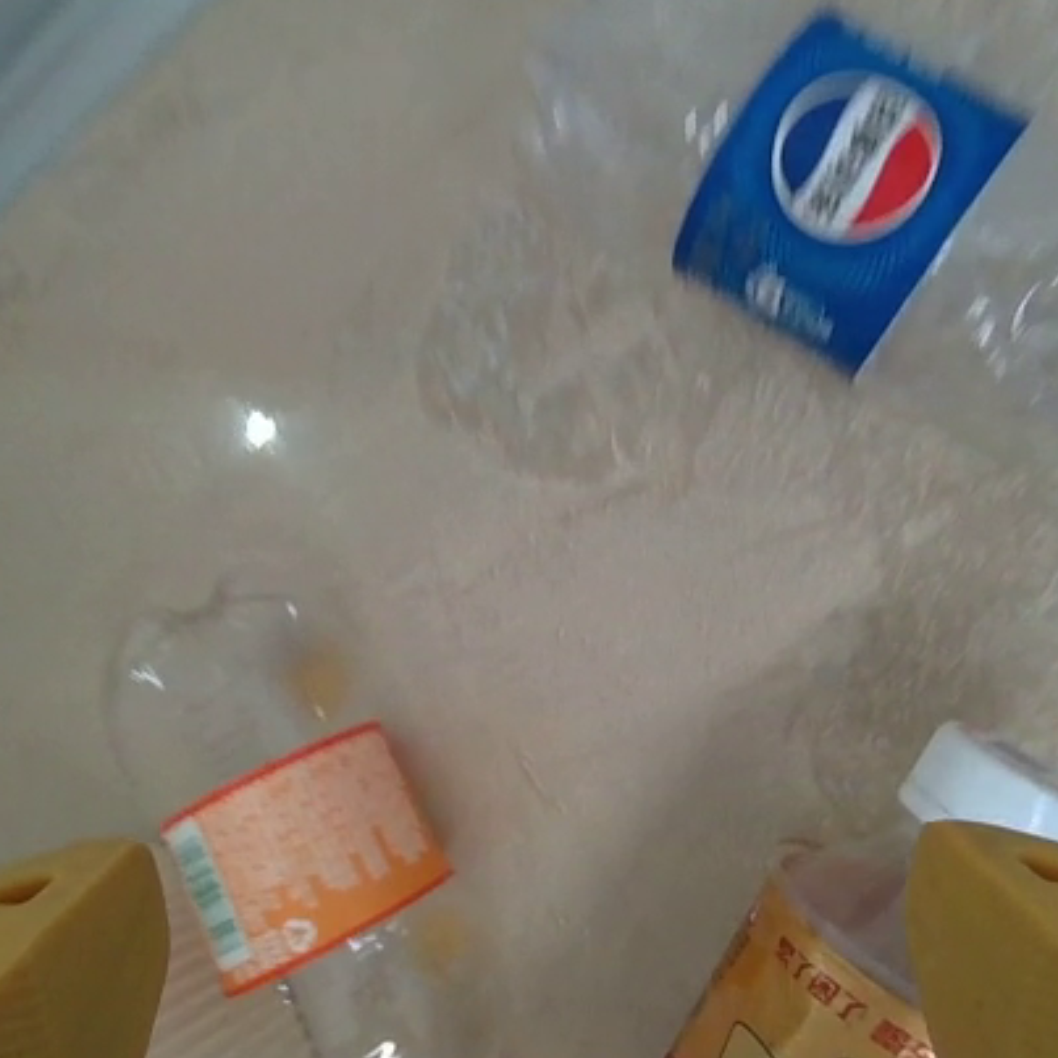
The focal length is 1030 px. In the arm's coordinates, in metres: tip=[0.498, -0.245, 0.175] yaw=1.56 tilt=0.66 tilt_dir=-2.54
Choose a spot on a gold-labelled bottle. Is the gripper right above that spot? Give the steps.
Gold-labelled bottle: at (844, 1033)
Going straight down, the gripper lands at: (794, 695)
Error right in the image: about 0.017 m
Error up in the image: about -0.049 m
Image right, in the arm's axes = (cos(yaw), sin(yaw)) = (cos(1.56), sin(1.56)) = (0.011, 1.000)
Image up, in the arm's axes = (-sin(yaw), cos(yaw)) = (-1.000, 0.011)
Move = error right * image right + error up * image up = 0.017 * (0.011, 1.000) + (-0.049) * (-1.000, 0.011) = (0.049, 0.016) m
Target = tip + move = (0.498, -0.245) + (0.049, 0.016) = (0.547, -0.229) m
Length of the move = sqrt(0.049^2 + 0.016^2) = 0.052 m
Lined up (within 0.02 m)? 0.052 >= 0.02, so no
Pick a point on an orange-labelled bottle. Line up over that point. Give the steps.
Orange-labelled bottle: at (295, 865)
Going straight down, the gripper lands at: (794, 695)
Error right in the image: about -0.099 m
Error up in the image: about -0.036 m
Image right, in the arm's axes = (cos(yaw), sin(yaw)) = (cos(1.56), sin(1.56)) = (0.011, 1.000)
Image up, in the arm's axes = (-sin(yaw), cos(yaw)) = (-1.000, 0.011)
Move = error right * image right + error up * image up = -0.099 * (0.011, 1.000) + (-0.036) * (-1.000, 0.011) = (0.035, -0.099) m
Target = tip + move = (0.498, -0.245) + (0.035, -0.099) = (0.533, -0.344) m
Length of the move = sqrt(0.035^2 + (-0.099)^2) = 0.105 m
Lined up before the move (within 0.02 m)? 0.105 >= 0.02, so no
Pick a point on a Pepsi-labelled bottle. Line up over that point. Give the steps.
Pepsi-labelled bottle: at (870, 166)
Going straight down, the gripper lands at: (794, 695)
Error right in the image: about 0.024 m
Error up in the image: about 0.094 m
Image right, in the arm's axes = (cos(yaw), sin(yaw)) = (cos(1.56), sin(1.56)) = (0.011, 1.000)
Image up, in the arm's axes = (-sin(yaw), cos(yaw)) = (-1.000, 0.011)
Move = error right * image right + error up * image up = 0.024 * (0.011, 1.000) + 0.094 * (-1.000, 0.011) = (-0.094, 0.025) m
Target = tip + move = (0.498, -0.245) + (-0.094, 0.025) = (0.404, -0.220) m
Length of the move = sqrt((-0.094)^2 + 0.025^2) = 0.097 m
Lined up before the move (within 0.02 m)? 0.097 >= 0.02, so no
